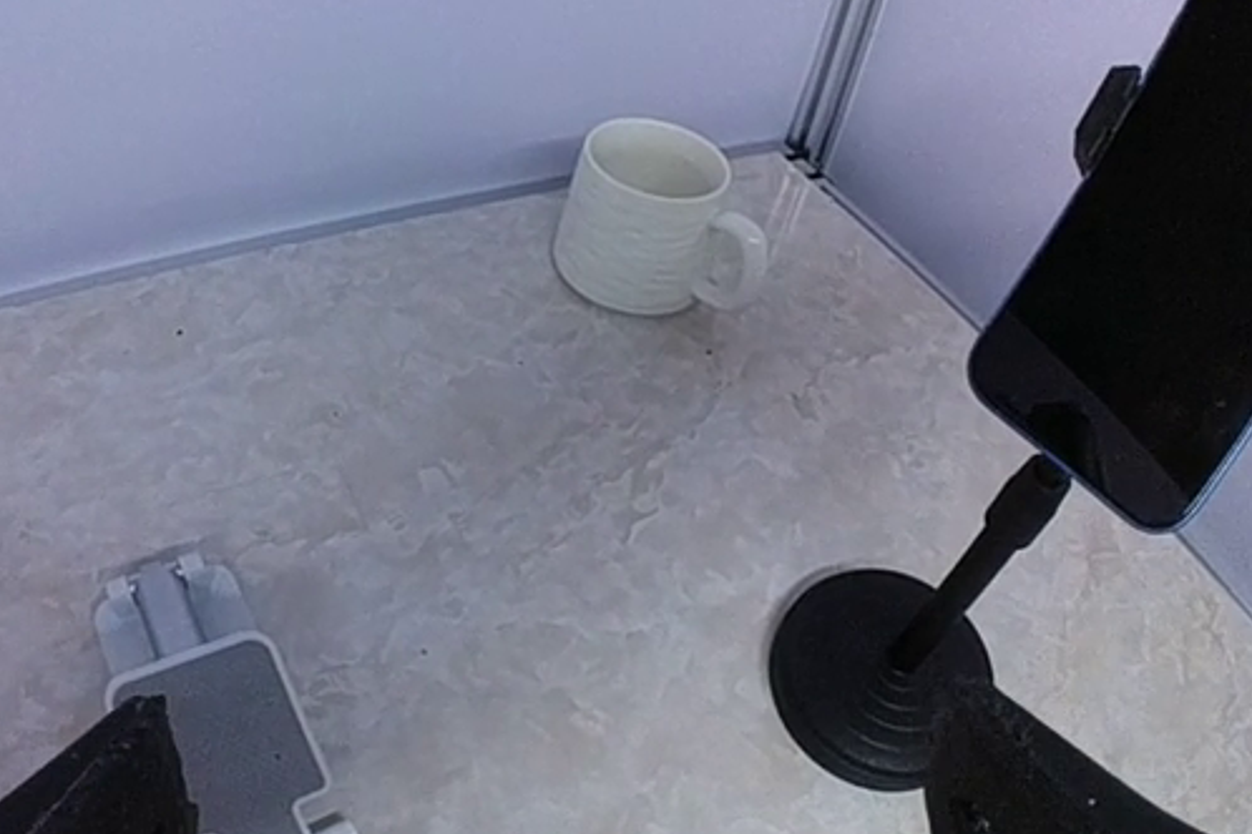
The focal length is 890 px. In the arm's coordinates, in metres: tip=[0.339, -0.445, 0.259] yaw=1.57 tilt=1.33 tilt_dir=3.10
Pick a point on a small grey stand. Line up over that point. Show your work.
Small grey stand: at (232, 732)
Where the gripper would land: below the image
Offset right in the image ≈ -0.080 m
Offset up in the image ≈ 0.077 m
Image right, in the arm's axes = (cos(yaw), sin(yaw)) = (cos(1.57), sin(1.57)) = (0.001, 1.000)
Image up, in the arm's axes = (-sin(yaw), cos(yaw)) = (-1.000, 0.001)
Move = offset right * image right + offset up * image up = -0.080 * (0.001, 1.000) + 0.077 * (-1.000, 0.001) = (-0.077, -0.080) m
New position = tip + move = (0.339, -0.445) + (-0.077, -0.080) = (0.262, -0.525) m
Length of the move = sqrt((-0.077)^2 + (-0.080)^2) = 0.111 m
Lined up already (within 0.02 m)? 0.111 >= 0.02, so no
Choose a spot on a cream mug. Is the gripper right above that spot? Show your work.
Cream mug: at (654, 217)
Where the gripper would land: below the image
Offset right in the image ≈ 0.089 m
Offset up in the image ≈ 0.371 m
Image right, in the arm's axes = (cos(yaw), sin(yaw)) = (cos(1.57), sin(1.57)) = (0.001, 1.000)
Image up, in the arm's axes = (-sin(yaw), cos(yaw)) = (-1.000, 0.001)
Move = offset right * image right + offset up * image up = 0.089 * (0.001, 1.000) + 0.371 * (-1.000, 0.001) = (-0.371, 0.089) m
New position = tip + move = (0.339, -0.445) + (-0.371, 0.089) = (-0.032, -0.356) m
Length of the move = sqrt((-0.371)^2 + 0.089^2) = 0.382 m
Lined up (within 0.02 m)? 0.382 >= 0.02, so no
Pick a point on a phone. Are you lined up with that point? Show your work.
Phone: at (1190, 239)
Where the gripper would land: below the image
Offset right in the image ≈ 0.151 m
Offset up in the image ≈ 0.102 m
Image right, in the arm's axes = (cos(yaw), sin(yaw)) = (cos(1.57), sin(1.57)) = (0.001, 1.000)
Image up, in the arm's axes = (-sin(yaw), cos(yaw)) = (-1.000, 0.001)
Move = offset right * image right + offset up * image up = 0.151 * (0.001, 1.000) + 0.102 * (-1.000, 0.001) = (-0.102, 0.151) m
New position = tip + move = (0.339, -0.445) + (-0.102, 0.151) = (0.237, -0.294) m
Length of the move = sqrt((-0.102)^2 + 0.151^2) = 0.182 m
Lined up (within 0.02 m)? 0.182 >= 0.02, so no
